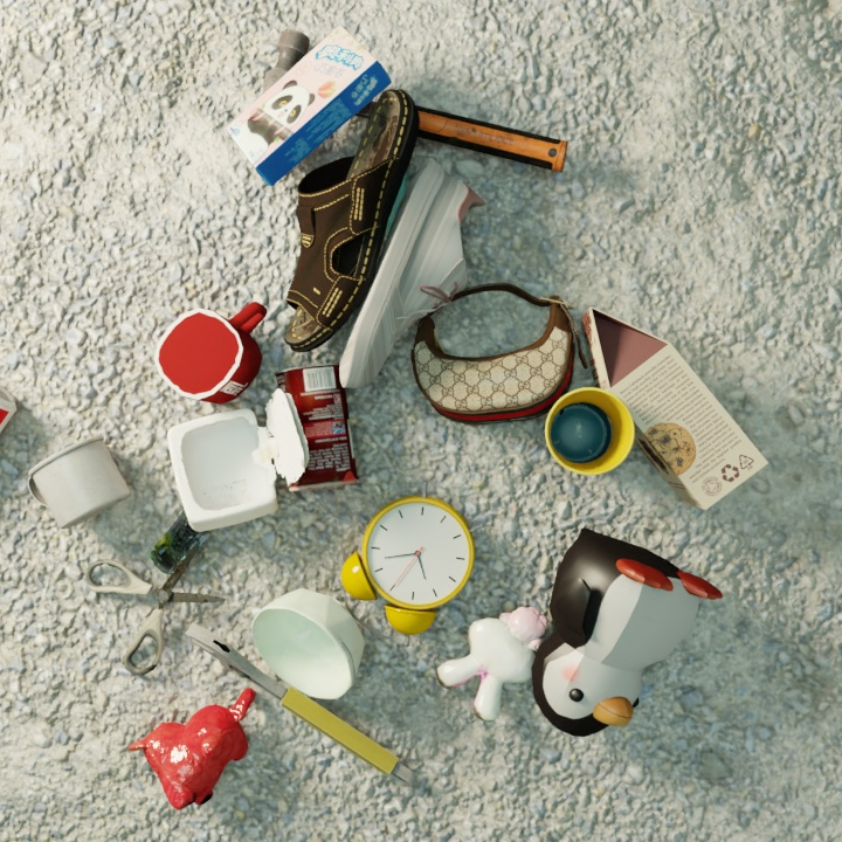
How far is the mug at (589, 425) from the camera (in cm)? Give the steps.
Opposite edges: (544, 430), (635, 430)
Physical span parallel to the image plane ≈ 8.6 cm
Span in the image = 635 - 544 = 91 px
Focal length ≈ 1070 px
Depth = focal length · physical span / span in the image = 1070 · 8.6 / 91 = 101.1 cm
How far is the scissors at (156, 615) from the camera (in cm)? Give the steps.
Opposite edges: (97, 560), (147, 674)
Physical span parallel to the image plane ≈ 12.9 cm
Span in the image = √((147 - 97)² + (674 - 560)²) = 124 px
Depth = focal length · physical span / span in the image = 1070 · 12.9 / 124 = 111.3 cm
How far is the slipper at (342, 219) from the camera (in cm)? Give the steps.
Opposite edges: (385, 90), (304, 351)
Physical span parallel to the image plane ≈ 26.3 cm
Span in the image = √((385 - 304)² + (351 - 90)²) = 273 px
Depth = focal length · physical span / span in the image = 1070 · 26.3 / 273 = 103.1 cm
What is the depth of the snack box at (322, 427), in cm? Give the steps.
Opposite edges: (308, 367), (324, 486)
Physical span parallel to the image plane ≈ 12.1 cm
Span in the image = √((324 - 308)² + (486 - 367)²) = 120 px
Depth = focal length · physical span / span in the image = 1070 · 12.1 / 120 = 107.9 cm
